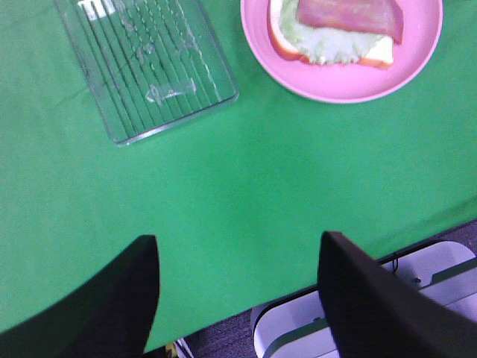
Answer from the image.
<question>how far is the sandwich in front of gripper along the direction its pointing
Tell me briefly.</question>
<answer>31.0cm.</answer>
<question>Fingertips: closer than 20cm to the bacon?</question>
<answer>no</answer>
<question>Please say if the sandwich is on the left or right of the tool. Tell me briefly.</question>
<answer>Should be right.</answer>
<question>wrist cam: the sandwich above or below the jaws' center line, how far
Tell me briefly.</question>
<answer>6.3cm up relative to the gripper axis.</answer>
